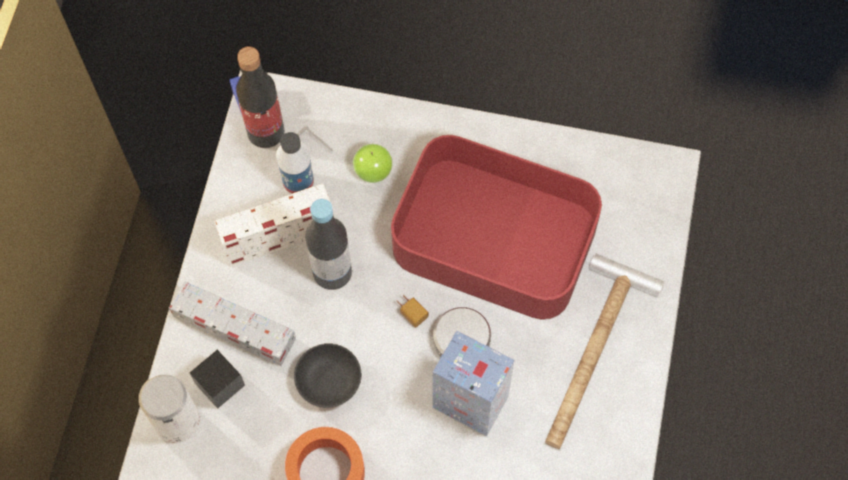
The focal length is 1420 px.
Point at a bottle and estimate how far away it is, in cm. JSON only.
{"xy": [328, 247], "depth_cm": 199.9}
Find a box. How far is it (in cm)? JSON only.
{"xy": [268, 226], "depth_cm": 208.3}
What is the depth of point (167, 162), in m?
2.91
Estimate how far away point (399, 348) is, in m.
2.10
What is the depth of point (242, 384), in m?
2.06
